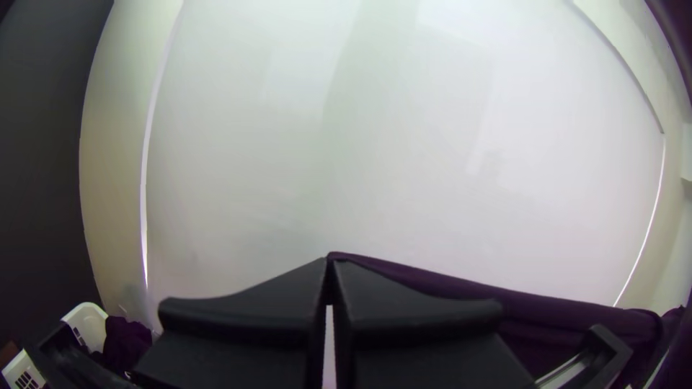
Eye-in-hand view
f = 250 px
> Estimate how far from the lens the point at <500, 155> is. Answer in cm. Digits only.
42.9
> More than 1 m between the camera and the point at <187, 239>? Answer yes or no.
No
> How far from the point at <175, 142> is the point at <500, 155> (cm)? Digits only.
77.7
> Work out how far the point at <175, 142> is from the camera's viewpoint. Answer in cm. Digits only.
55.3
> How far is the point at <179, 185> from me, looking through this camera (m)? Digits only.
0.578
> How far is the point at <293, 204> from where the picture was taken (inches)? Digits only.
20.8
